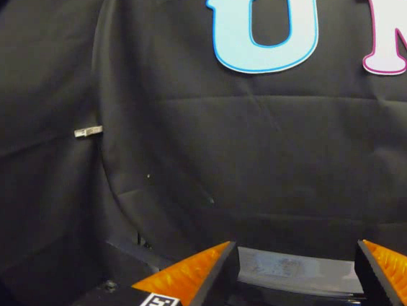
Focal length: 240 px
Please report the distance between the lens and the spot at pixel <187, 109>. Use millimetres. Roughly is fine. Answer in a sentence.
The spot at pixel <187, 109> sits about 708 millimeters away.
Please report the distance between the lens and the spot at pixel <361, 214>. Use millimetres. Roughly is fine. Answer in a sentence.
The spot at pixel <361, 214> sits about 534 millimeters away.
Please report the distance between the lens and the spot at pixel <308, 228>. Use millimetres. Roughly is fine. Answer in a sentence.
The spot at pixel <308, 228> sits about 625 millimeters away.
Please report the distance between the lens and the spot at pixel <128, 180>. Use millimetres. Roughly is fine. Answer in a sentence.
The spot at pixel <128, 180> sits about 924 millimeters away.
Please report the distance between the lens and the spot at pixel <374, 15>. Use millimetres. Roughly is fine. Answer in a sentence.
The spot at pixel <374, 15> sits about 378 millimeters away.
